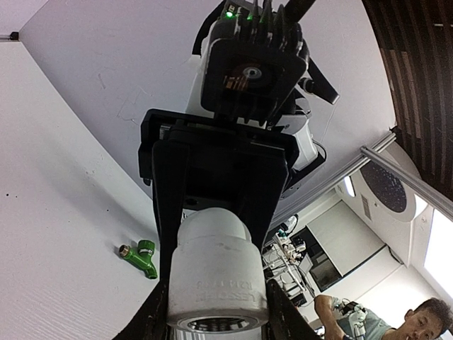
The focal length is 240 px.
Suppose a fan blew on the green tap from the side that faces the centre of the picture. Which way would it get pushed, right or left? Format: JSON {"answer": "left"}
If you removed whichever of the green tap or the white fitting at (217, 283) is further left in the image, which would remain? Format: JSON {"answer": "the white fitting"}
